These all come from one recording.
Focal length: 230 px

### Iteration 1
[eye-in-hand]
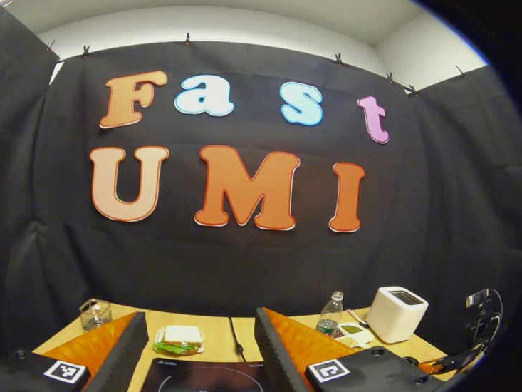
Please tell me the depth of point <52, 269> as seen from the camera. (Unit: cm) 53.9 centimetres.
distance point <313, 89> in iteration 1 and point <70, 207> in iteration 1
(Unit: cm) 108.7 centimetres.

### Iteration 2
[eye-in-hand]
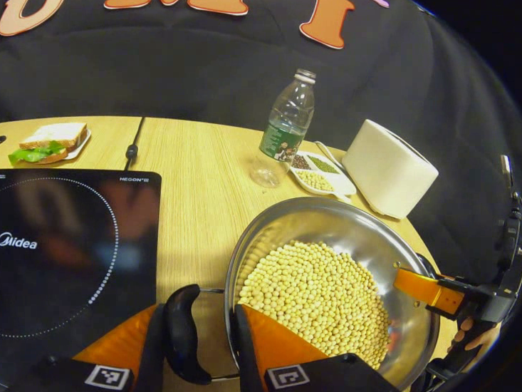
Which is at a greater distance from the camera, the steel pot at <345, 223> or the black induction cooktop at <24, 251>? The steel pot.
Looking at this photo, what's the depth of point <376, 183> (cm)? 45.8 centimetres.
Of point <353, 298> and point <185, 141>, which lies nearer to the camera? Point <353, 298>.
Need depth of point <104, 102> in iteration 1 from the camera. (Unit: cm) 66.1 centimetres.
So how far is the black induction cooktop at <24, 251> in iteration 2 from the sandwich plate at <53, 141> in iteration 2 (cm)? 24.9 centimetres.
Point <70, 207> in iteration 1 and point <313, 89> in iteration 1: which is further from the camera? Point <313, 89> in iteration 1.
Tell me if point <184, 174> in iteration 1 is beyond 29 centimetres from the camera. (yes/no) Yes.
